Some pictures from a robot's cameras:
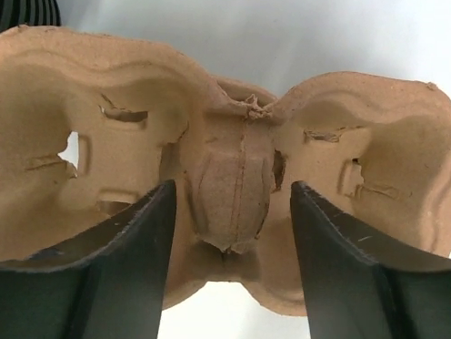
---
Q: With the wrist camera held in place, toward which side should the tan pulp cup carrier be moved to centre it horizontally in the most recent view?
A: right
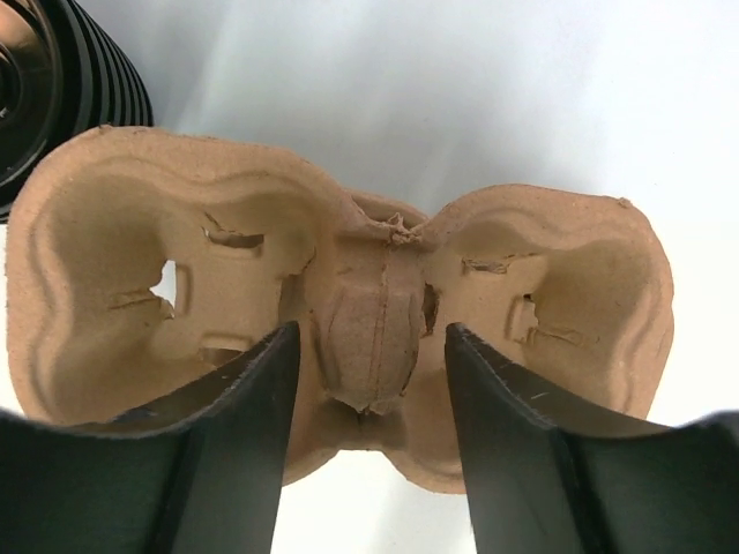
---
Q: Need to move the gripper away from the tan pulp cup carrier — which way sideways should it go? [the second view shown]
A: right
